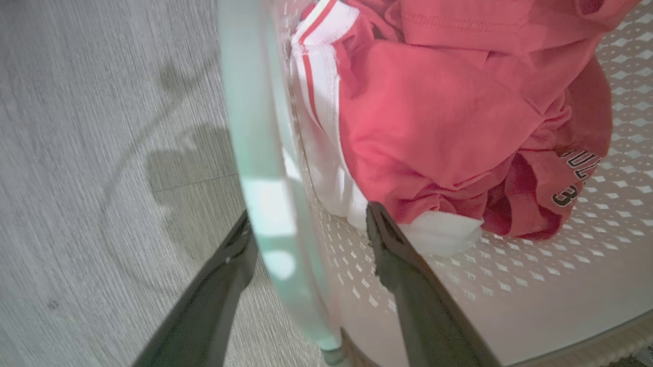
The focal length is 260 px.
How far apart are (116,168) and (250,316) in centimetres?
17.9

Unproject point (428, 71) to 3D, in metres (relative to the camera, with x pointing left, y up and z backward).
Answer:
(-0.062, 0.068, -0.157)

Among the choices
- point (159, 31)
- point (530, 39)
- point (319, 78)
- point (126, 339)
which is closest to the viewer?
point (319, 78)

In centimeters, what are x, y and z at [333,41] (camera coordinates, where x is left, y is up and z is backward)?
(-0.4, 8.4, -15.0)

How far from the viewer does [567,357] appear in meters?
0.110

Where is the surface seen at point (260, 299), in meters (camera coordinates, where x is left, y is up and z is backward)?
(0.064, -0.112, -0.251)

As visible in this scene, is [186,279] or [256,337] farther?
[256,337]

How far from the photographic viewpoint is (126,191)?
0.690ft

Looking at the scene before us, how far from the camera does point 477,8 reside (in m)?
0.147

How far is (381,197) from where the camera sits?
165mm

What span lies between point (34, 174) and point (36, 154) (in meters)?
0.018

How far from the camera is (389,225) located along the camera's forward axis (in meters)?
0.089

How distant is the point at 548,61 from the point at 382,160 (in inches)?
5.08

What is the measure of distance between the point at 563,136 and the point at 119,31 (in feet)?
1.169

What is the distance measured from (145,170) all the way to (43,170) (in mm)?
80

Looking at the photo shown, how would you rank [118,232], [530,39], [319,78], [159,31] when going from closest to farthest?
[319,78]
[530,39]
[159,31]
[118,232]

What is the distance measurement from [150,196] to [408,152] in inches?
8.20

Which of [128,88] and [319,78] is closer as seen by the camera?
[319,78]

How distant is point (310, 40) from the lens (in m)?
0.144

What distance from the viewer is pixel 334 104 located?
0.449ft

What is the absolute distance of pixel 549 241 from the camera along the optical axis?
17.8cm

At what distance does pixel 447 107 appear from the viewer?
159 mm

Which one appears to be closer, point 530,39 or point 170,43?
point 530,39
